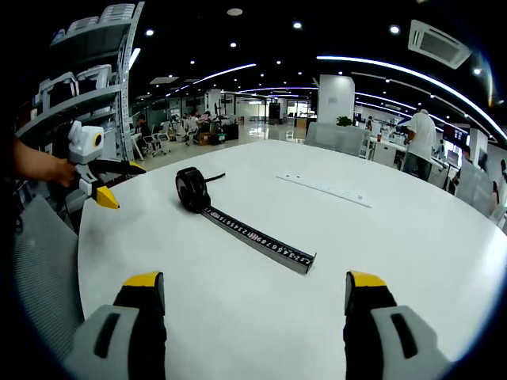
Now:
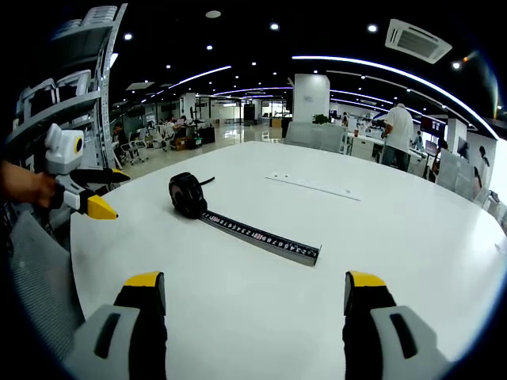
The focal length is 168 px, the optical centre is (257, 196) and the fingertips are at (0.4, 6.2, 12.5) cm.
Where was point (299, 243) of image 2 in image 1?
[294, 248]
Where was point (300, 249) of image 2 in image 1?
[294, 255]
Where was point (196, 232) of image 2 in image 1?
[197, 227]
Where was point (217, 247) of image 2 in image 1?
[212, 243]
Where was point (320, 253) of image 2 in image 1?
[314, 261]
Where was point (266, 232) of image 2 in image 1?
[262, 233]
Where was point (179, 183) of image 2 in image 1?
[184, 177]
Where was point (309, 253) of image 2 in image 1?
[302, 259]
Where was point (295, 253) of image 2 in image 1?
[287, 258]
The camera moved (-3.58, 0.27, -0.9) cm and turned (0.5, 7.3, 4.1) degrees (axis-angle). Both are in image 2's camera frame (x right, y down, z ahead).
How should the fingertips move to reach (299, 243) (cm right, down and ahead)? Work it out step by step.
In image 1: (294, 248)
Lens distortion: small
Corrected for the turn = (294, 248) rotated by (-0.5, -7.3, -4.1) degrees = (276, 247)
Parallax in x = 276 − 299 = -23 px
Pixels from centre = 276 − 257 = 19 px
Depth = (focal length × move right − pixels from centre × move ahead) / parallax = (168 × (-3.58) − 19 × (-0.9)) / (-23) = (-601.44 − (-17.1)) / (-23) = -584.34 / (-23) = 25.4 cm
Right of the camera ≈ 6.8 cm
Down from the camera ≈ 7.5 cm
Offset = (right, down, depth) − fingertips = (6.8, 7.5, 25.4) − (0.4, 6.2, 12.5) = (6.4, 1.3, 12.9) cm
Between the fingers? no
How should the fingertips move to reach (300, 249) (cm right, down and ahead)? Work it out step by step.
In image 1: (294, 255)
Lens distortion: small
Corrected for the turn = (294, 255) rotated by (-0.5, -7.3, -4.1) degrees = (276, 253)
Parallax in x = 276 − 300 = -24 px
Pixels from centre = 276 − 257 = 19 px
Depth = (focal length × move right − pixels from centre × move ahead) / parallax = (168 × (-3.58) − 19 × (-0.9)) / (-24) = (-601.44 − (-17.1)) / (-24) = -584.34 / (-24) = 24.3 cm
Right of the camera ≈ 6.7 cm
Down from the camera ≈ 8.2 cm
Offset = (right, down, depth) − fingertips = (6.7, 8.2, 24.3) − (0.4, 6.2, 12.5) = (6.3, 2.0, 11.8) cm
Between the fingers? no
